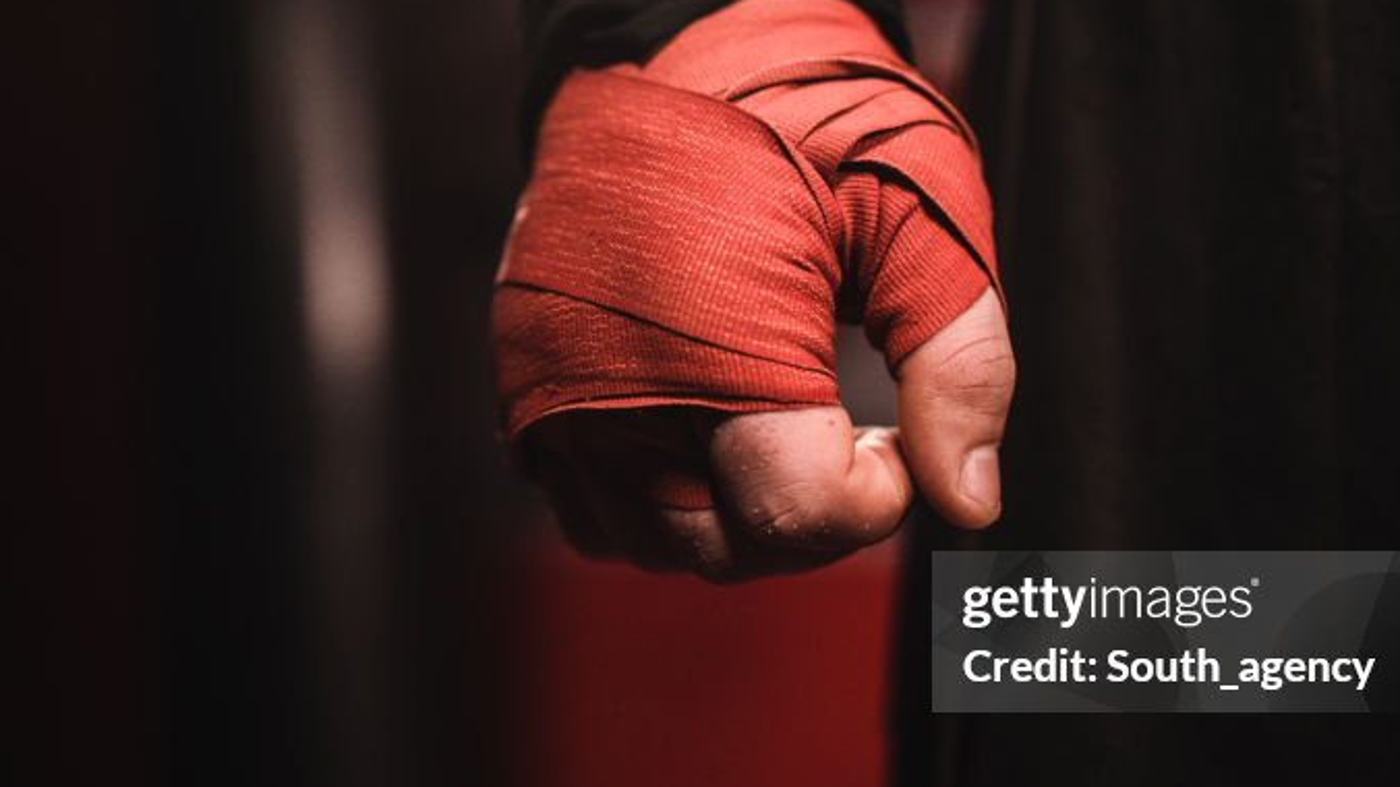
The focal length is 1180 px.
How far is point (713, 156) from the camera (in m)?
0.250
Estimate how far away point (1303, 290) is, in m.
0.308
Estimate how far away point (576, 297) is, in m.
0.254
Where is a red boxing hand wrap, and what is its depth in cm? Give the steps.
Position in the image: (736, 216)
Edge pixels: (498, 338), (953, 110)
Size in pixels = sqrt((953 - 498)**2 + (338 - 110)**2) = 509 px
True size ~ 11.0 cm
Distance = focal length * true size / size in pixels = 1180 * 11.0 / 509 = 25.5 cm
